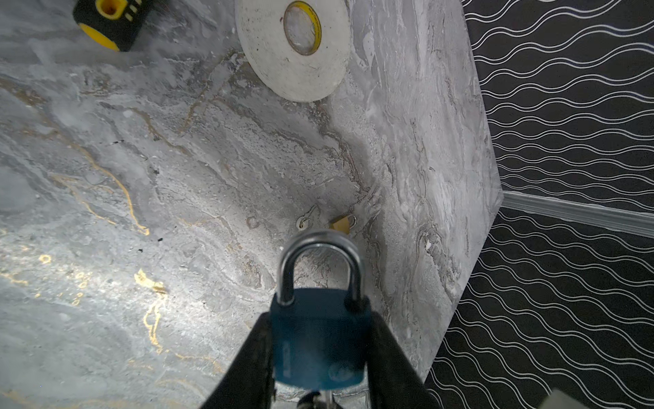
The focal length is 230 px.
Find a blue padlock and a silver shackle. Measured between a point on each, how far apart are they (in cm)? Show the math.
Blue padlock: at (318, 318), depth: about 7.9 cm
Silver shackle: at (323, 237), depth: about 7.8 cm
Difference in the image plane: about 2.6 cm
Depth difference = 7.9 - 7.8 = 0.1 cm
Distance = sqrt(difference in the image plane^2 + depth difference^2) = sqrt(2.6^2 + 0.1^2) = 2.6 cm
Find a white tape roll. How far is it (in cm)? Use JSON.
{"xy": [303, 78], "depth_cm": 22.2}
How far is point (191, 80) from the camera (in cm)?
17.7
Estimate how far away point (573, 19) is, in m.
0.35
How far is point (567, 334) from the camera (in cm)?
50.8
